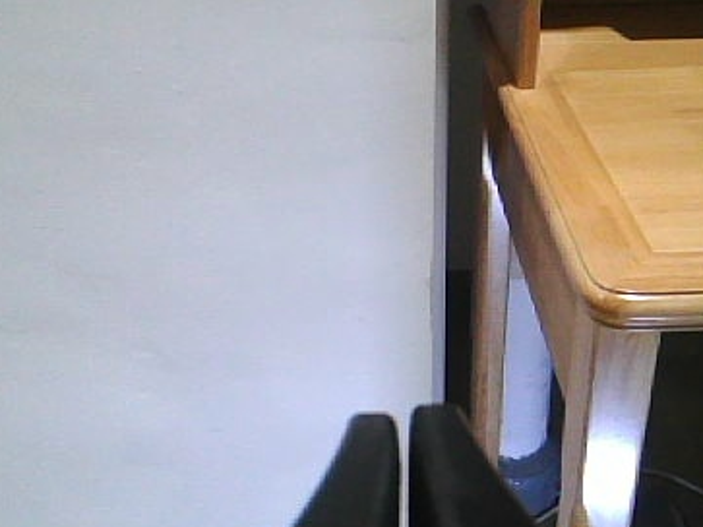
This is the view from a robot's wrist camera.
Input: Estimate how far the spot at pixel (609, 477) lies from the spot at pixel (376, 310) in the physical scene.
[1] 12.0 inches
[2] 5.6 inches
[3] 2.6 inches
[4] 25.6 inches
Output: [1]
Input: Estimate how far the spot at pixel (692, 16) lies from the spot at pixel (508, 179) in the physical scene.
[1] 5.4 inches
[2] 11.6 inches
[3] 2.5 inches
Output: [2]
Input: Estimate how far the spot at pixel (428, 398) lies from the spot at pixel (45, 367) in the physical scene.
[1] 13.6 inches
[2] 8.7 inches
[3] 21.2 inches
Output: [1]
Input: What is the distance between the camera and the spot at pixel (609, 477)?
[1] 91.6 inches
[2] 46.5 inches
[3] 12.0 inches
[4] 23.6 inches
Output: [4]
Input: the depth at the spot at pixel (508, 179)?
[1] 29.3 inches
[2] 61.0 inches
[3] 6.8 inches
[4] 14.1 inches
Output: [1]
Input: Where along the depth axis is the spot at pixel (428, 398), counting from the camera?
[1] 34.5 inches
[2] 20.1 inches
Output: [1]
